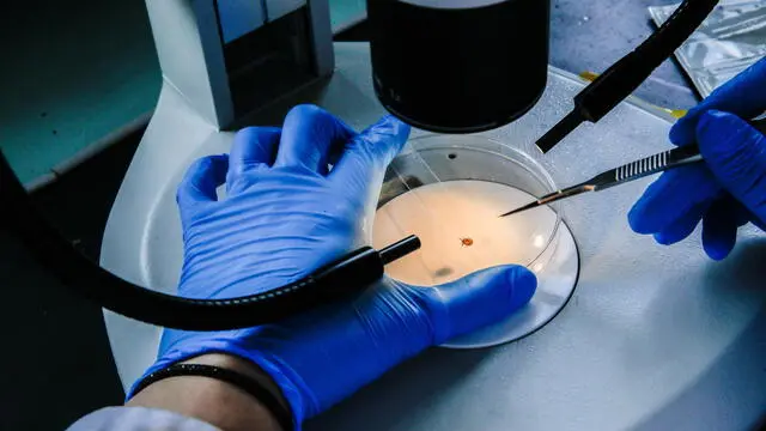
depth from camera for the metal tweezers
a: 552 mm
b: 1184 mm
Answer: a
